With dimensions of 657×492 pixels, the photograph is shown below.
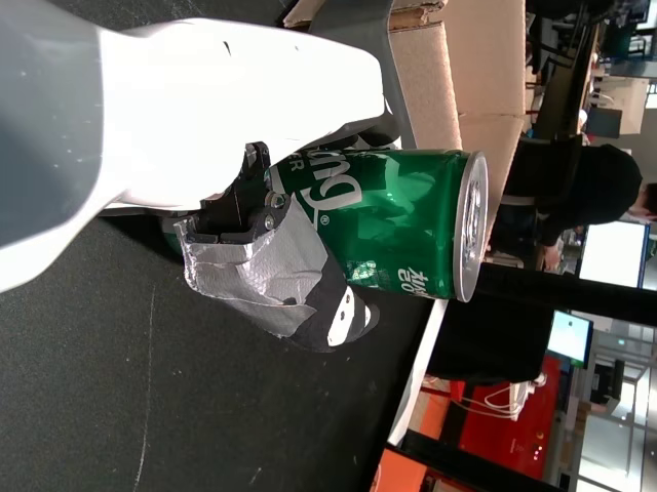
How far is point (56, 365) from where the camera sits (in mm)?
149

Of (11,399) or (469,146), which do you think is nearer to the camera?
(11,399)

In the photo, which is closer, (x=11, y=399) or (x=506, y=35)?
(x=11, y=399)

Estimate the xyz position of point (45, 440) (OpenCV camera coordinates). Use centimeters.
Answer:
(-10.9, 7.3, 15.0)

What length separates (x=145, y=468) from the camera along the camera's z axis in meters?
0.19

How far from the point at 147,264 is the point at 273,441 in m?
0.17

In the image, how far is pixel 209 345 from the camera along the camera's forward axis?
0.21 metres

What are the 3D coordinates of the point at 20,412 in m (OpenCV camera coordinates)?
(-0.111, 0.059, 0.141)

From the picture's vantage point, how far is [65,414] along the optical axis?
0.15 meters

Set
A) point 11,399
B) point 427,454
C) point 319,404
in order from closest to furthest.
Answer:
point 11,399
point 319,404
point 427,454

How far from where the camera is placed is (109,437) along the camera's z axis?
17.2cm

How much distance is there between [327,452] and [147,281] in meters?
0.26

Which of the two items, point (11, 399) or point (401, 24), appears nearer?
point (11, 399)

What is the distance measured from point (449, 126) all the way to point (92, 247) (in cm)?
17.6

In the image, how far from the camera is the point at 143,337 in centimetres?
17.9

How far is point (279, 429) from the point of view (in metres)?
0.29

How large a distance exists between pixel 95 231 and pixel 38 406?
0.218 ft

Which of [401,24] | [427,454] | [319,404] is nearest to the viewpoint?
[401,24]

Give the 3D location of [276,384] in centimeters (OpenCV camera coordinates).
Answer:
(-4.1, 9.4, 27.4)

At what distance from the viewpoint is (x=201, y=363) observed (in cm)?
21.2

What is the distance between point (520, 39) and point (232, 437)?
1.255ft

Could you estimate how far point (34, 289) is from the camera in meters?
0.14
